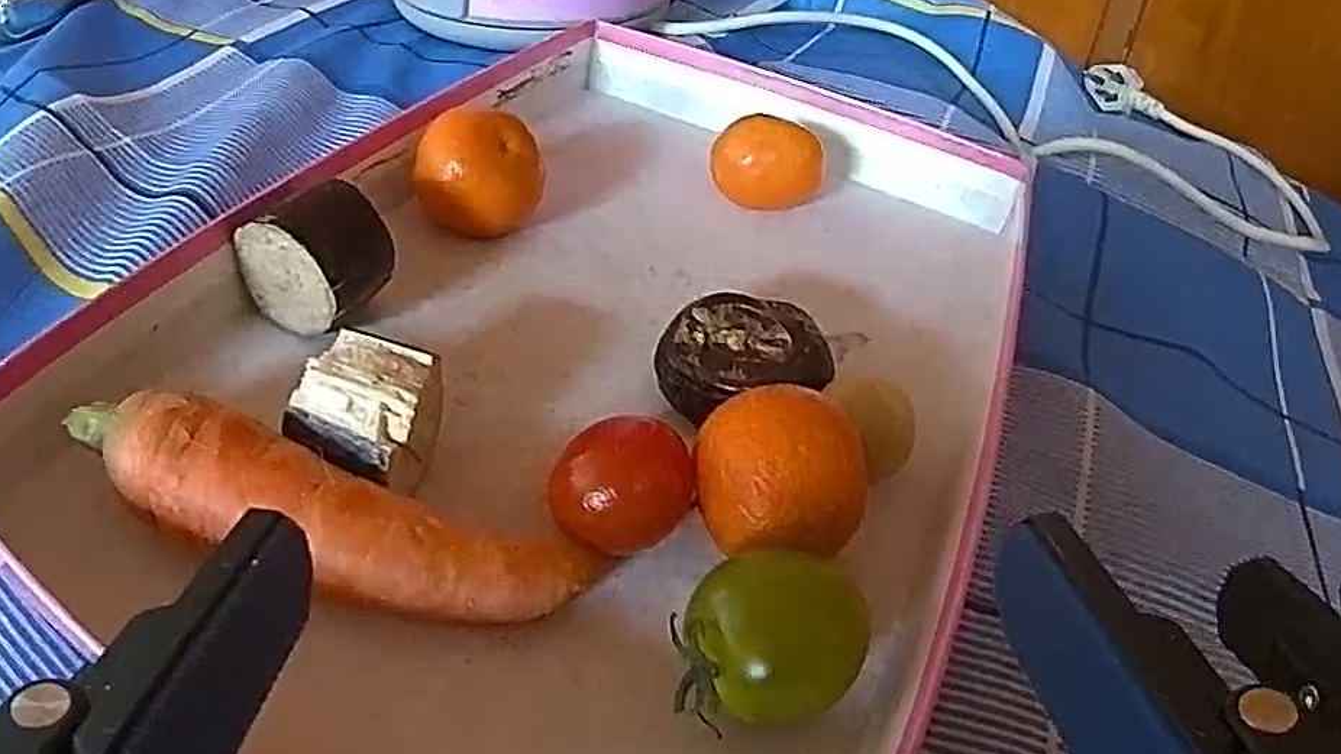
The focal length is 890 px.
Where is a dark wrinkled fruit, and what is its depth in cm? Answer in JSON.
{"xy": [743, 356], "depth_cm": 20.9}
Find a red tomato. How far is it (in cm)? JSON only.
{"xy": [620, 482], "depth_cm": 16.8}
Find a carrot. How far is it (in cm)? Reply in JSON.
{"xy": [328, 515], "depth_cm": 14.7}
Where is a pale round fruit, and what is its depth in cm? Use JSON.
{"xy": [885, 424], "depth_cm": 19.7}
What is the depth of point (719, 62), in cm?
34.9
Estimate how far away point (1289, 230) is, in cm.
39.6
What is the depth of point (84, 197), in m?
0.26
